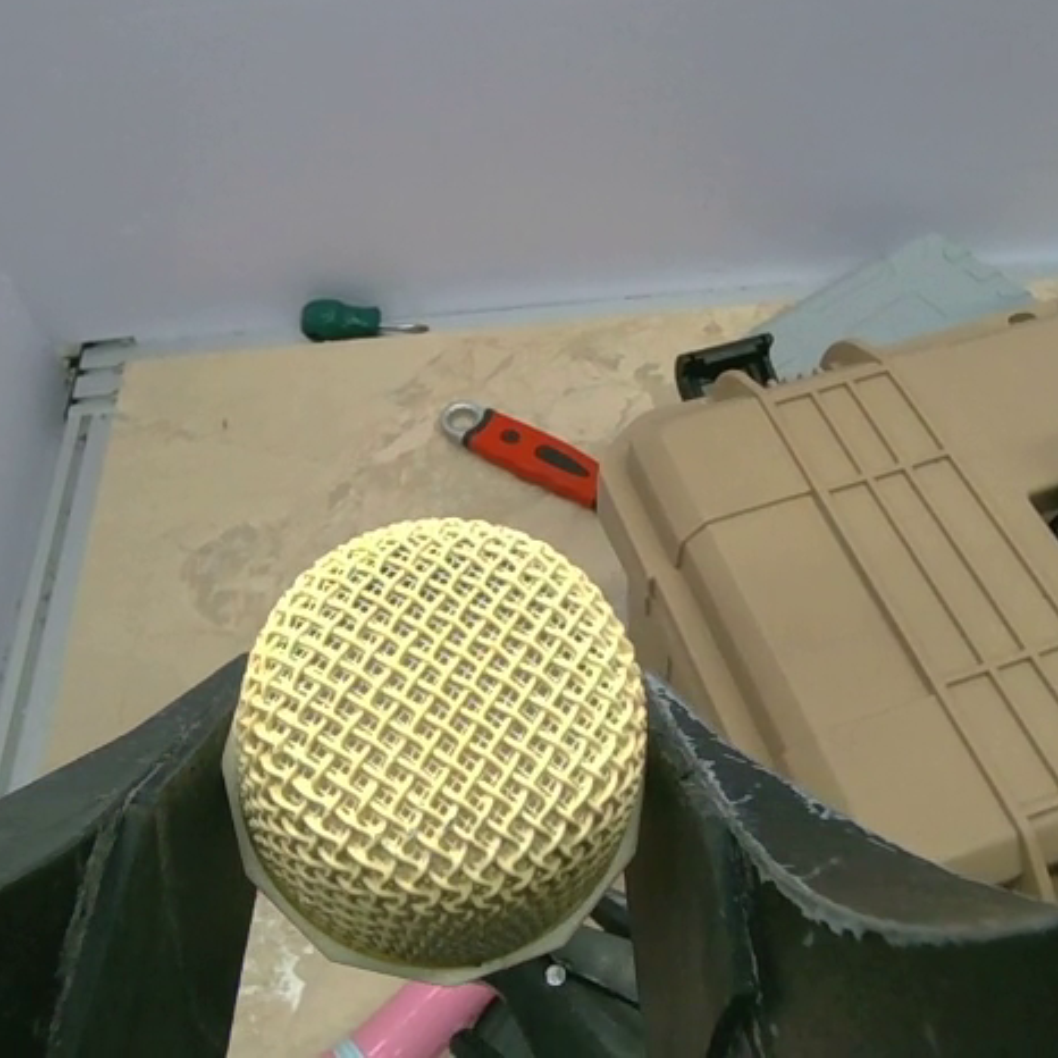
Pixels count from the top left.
Prompt: Find the true width of the cream microphone. (Unit: centimeters) Number only.
Response: 4.9

